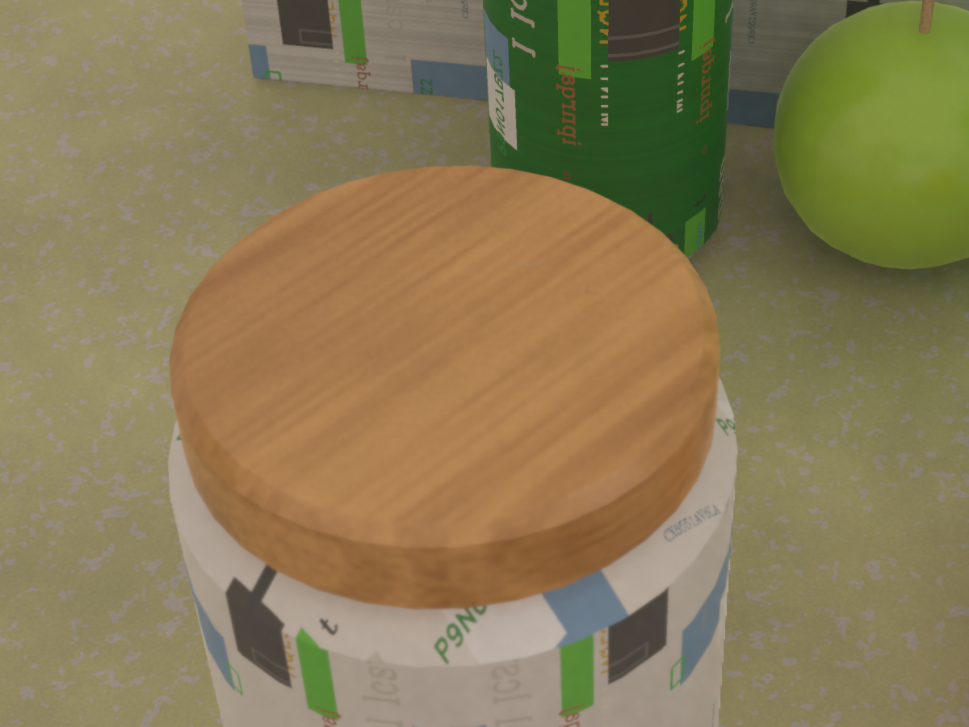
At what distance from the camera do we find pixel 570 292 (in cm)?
24.3

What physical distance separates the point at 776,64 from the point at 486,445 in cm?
25.8

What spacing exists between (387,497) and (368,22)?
0.277 meters

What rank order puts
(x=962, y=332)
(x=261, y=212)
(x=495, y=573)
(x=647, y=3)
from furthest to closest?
(x=261, y=212), (x=962, y=332), (x=647, y=3), (x=495, y=573)

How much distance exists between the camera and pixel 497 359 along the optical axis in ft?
0.770

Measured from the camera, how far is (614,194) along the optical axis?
412 millimetres

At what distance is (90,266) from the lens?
0.447 metres

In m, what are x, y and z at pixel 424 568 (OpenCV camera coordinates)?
(-0.007, 0.023, 0.219)

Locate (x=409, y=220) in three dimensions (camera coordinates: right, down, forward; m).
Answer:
(-0.010, -0.019, 0.255)

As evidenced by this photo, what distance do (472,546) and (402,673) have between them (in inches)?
0.85

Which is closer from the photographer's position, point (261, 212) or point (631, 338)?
point (631, 338)

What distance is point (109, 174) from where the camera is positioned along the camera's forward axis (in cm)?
47.1

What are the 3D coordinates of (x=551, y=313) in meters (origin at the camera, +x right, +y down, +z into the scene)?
(0.008, -0.006, 0.240)

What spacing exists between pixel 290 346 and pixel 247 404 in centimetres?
1.1

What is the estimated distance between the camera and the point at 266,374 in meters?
0.235

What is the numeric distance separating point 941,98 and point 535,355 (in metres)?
0.191

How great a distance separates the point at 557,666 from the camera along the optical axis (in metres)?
0.230

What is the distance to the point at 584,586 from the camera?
9.02 inches

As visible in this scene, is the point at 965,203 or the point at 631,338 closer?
the point at 631,338

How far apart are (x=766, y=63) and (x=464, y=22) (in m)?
0.074

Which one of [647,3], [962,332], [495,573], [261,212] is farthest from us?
[261,212]

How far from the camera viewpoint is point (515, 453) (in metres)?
0.223
